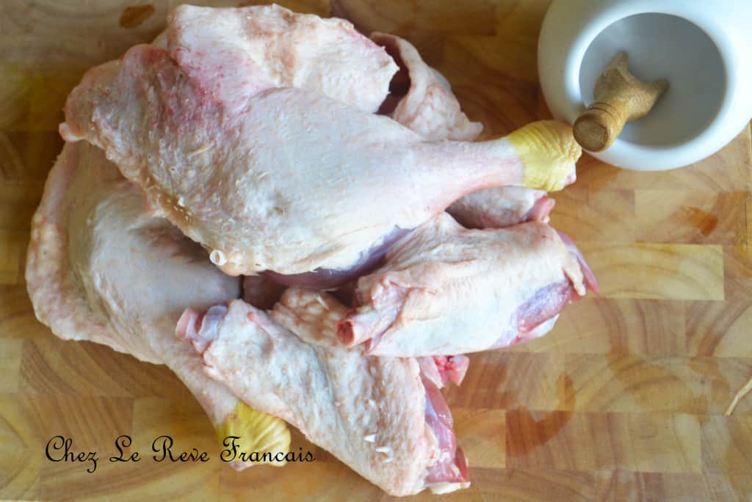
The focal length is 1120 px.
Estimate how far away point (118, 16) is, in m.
0.573
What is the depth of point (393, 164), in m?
0.470
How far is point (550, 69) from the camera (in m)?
0.518
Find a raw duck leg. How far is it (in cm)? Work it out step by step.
Location: (286, 165)
Opposite edges: (61, 131), (572, 177)
Size in pixels = √((572 - 61)² + (177 - 131)²) = 513 px
Physical size ≈ 21.5 cm
Distance = focal length · physical size / size in pixels = 1120 · 21.5 / 513 = 46.9 cm
